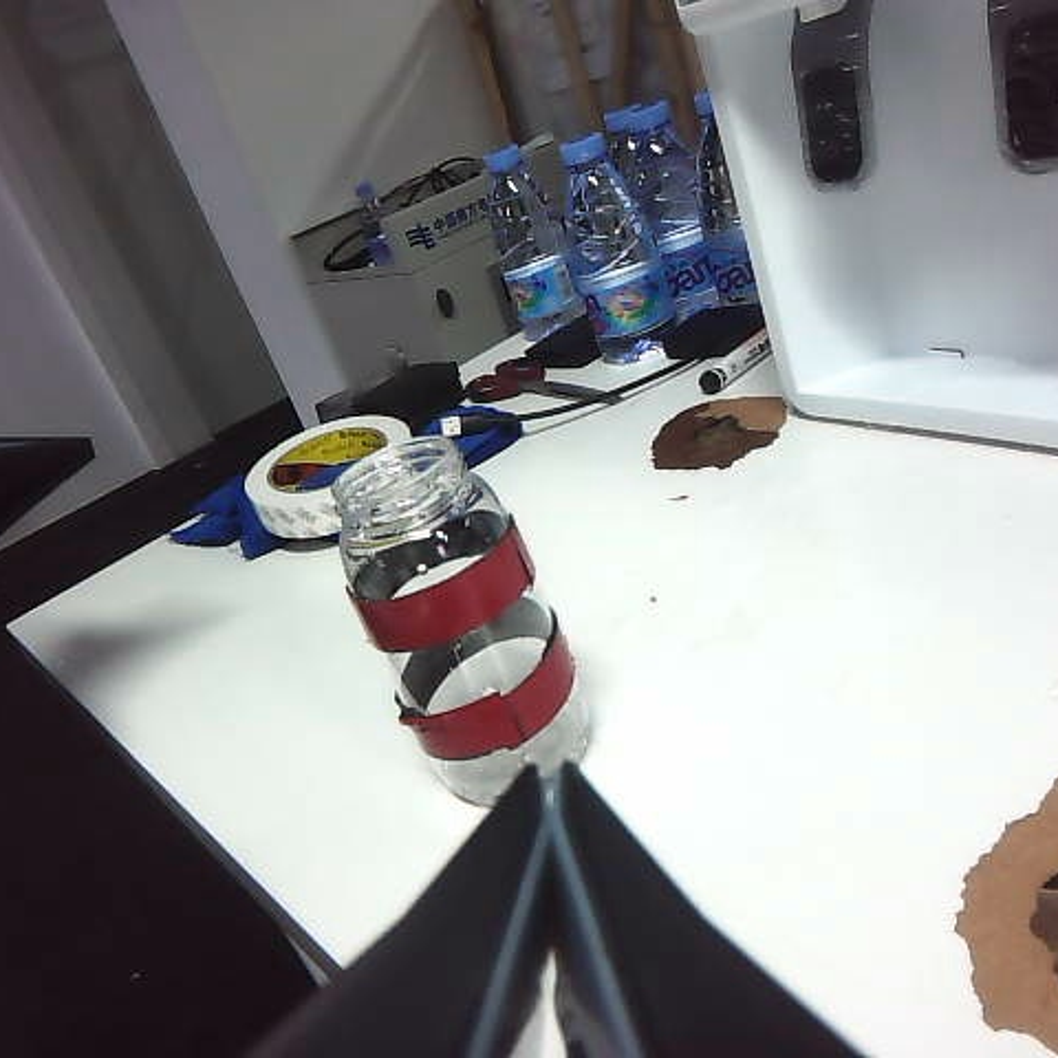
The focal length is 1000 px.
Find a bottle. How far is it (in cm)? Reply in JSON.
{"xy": [613, 258], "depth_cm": 73.4}
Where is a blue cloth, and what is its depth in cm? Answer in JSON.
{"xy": [225, 519], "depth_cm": 73.1}
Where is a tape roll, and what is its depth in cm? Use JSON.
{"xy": [294, 508], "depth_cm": 63.2}
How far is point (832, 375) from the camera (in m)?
0.557
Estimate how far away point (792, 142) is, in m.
0.493
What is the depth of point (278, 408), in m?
4.432
